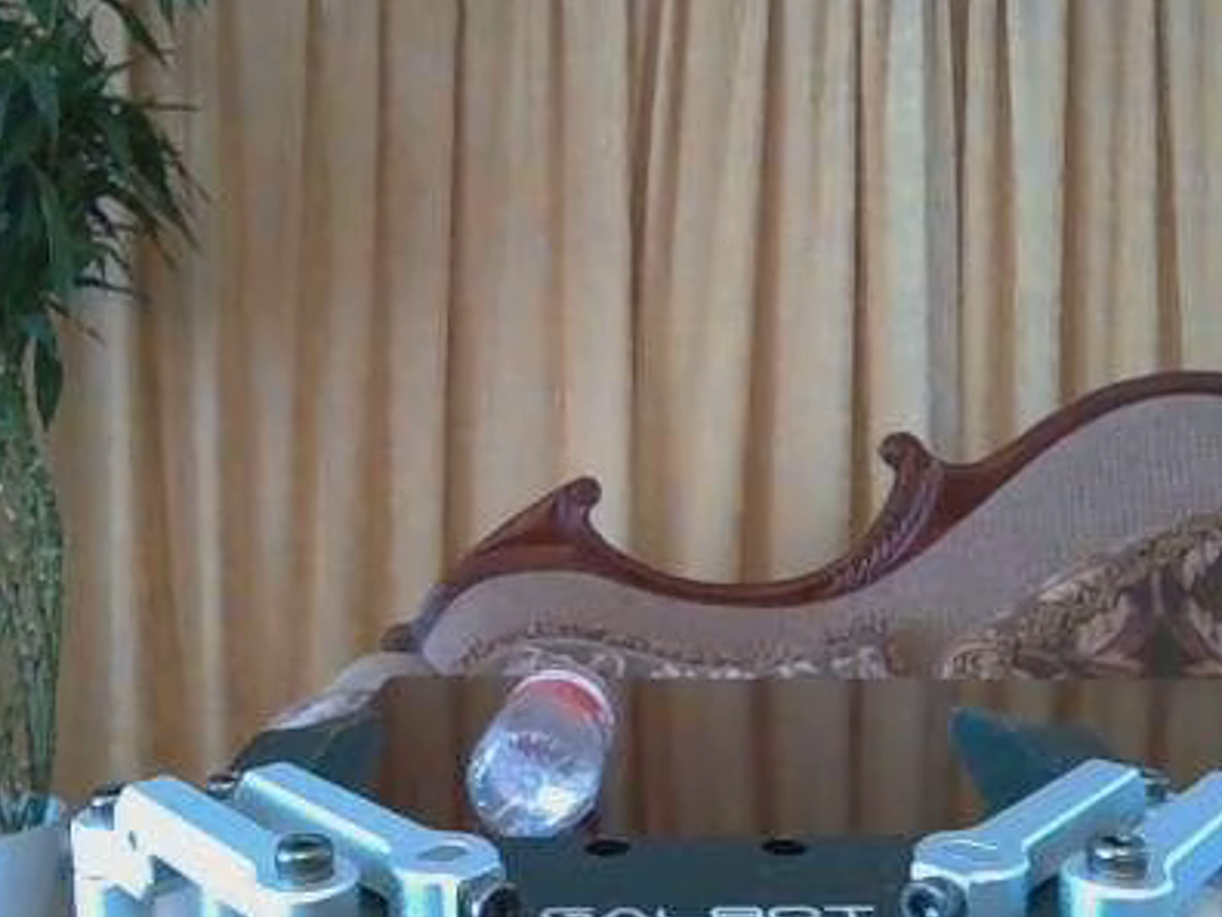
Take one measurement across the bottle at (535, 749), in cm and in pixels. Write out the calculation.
True size ≈ 6.1 cm
Edge pixels: (489, 726), (600, 781)
Size in the image = √((600 - 489)² + (781 - 726)²) = 124 px
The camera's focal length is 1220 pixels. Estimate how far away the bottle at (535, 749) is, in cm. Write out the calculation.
Depth = focal length × true size / size in the image = 1220 × 6.1 / 124 = 60.0 cm
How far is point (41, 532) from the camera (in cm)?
207.0
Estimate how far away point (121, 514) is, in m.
2.622
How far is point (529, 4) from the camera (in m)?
2.623
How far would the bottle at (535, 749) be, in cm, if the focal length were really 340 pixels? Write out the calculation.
Depth = focal length × true size / size in the image = 340 × 6.1 / 124 = 16.7 cm
